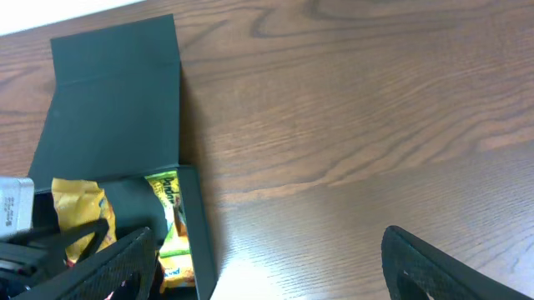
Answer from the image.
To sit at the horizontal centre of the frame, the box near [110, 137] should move right.
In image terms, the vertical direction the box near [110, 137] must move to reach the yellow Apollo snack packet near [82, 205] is down.
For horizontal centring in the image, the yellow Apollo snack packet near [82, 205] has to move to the right.
